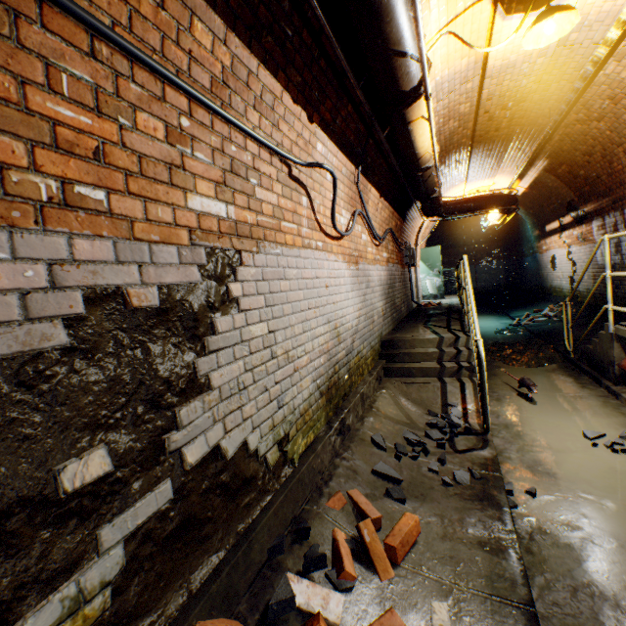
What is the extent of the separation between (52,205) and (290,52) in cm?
204

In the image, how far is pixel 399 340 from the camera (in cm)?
527

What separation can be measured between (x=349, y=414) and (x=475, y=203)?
7.80 metres

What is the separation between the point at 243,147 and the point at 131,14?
0.79 m

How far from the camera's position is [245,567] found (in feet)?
5.31

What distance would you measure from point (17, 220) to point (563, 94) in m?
7.45

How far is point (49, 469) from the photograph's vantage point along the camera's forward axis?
0.98 metres

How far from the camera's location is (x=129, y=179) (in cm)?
128

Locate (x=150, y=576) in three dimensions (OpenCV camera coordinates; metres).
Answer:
(-0.65, 1.06, 1.25)

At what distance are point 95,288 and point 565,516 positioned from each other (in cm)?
348

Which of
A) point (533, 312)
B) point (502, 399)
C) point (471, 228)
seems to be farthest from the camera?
point (471, 228)

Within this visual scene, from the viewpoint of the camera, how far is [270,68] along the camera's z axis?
82.7 inches

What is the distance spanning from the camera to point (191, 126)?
5.19 ft

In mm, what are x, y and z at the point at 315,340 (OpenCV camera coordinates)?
(23, 259, 2910)

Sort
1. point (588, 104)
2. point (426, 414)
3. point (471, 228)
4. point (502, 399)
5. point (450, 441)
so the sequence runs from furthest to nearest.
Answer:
1. point (471, 228)
2. point (588, 104)
3. point (502, 399)
4. point (426, 414)
5. point (450, 441)

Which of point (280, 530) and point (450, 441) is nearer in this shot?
point (280, 530)

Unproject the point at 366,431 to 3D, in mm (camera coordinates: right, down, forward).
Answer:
(560, 1249, 3289)

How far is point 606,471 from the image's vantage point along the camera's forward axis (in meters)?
2.88

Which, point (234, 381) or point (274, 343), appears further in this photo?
point (274, 343)

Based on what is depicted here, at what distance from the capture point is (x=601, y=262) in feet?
25.2

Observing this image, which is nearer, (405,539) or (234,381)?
(234,381)

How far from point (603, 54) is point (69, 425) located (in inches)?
236

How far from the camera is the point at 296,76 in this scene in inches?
93.4
